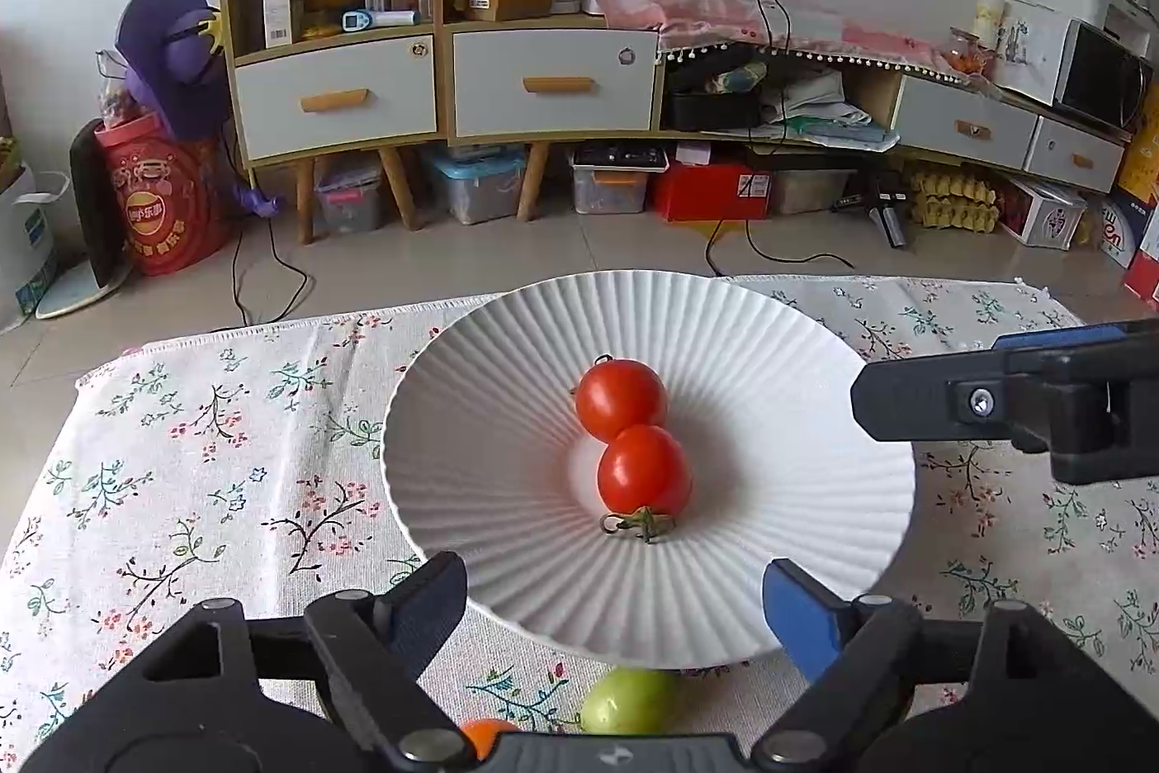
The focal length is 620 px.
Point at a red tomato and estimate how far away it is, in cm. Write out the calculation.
Location: (622, 394)
Endpoints: (577, 411), (661, 382)
Span in pixels = √((661 - 577)² + (411 - 382)²) = 89 px
Real span ≈ 3.7 cm
Depth = focal length · real span / span in pixels = 620 · 3.7 / 89 = 25.8 cm
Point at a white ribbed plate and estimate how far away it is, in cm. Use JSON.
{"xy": [489, 457], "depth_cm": 24.1}
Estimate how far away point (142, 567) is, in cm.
20.6
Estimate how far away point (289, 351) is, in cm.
31.2
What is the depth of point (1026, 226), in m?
1.32
